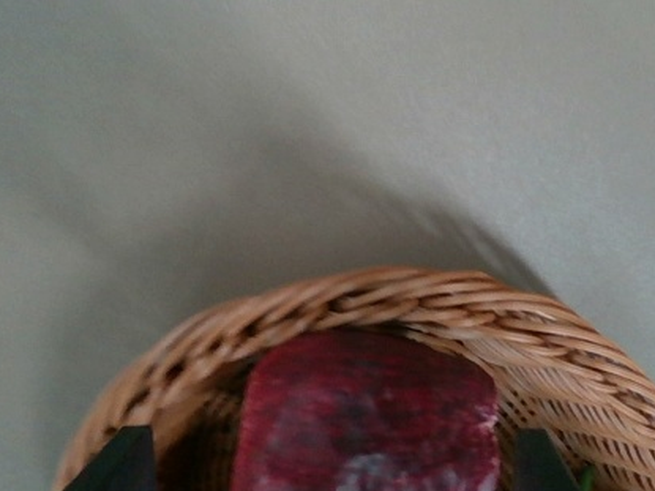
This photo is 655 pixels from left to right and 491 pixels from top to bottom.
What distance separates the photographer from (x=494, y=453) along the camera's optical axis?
17.9 centimetres

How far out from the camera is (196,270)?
0.837ft

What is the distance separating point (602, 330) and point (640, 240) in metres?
0.044

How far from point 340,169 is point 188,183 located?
60 millimetres

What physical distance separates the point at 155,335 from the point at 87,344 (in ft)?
0.093

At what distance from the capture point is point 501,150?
9.58 inches

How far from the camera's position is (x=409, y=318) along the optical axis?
190 mm

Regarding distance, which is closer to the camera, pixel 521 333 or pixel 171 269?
pixel 521 333

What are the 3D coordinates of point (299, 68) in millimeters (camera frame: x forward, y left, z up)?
(232, 11, 67)

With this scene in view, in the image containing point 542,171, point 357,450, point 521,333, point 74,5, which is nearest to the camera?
point 357,450

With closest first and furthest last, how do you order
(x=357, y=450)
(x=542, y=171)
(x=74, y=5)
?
(x=357, y=450), (x=74, y=5), (x=542, y=171)

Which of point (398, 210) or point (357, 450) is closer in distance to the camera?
point (357, 450)

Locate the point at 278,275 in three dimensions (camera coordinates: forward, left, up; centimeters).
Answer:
(25.7, 2.0, -1.2)

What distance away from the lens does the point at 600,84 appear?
23.6 cm

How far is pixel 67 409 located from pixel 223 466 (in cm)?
7.4

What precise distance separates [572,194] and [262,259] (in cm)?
13.2

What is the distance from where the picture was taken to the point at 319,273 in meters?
0.257

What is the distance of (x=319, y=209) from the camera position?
24.9cm

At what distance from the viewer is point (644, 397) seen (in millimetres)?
208

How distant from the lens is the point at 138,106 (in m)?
0.235

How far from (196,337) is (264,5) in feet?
0.401

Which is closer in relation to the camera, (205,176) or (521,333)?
(521,333)

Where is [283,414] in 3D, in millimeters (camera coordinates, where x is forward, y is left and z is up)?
(167, 12, -46)
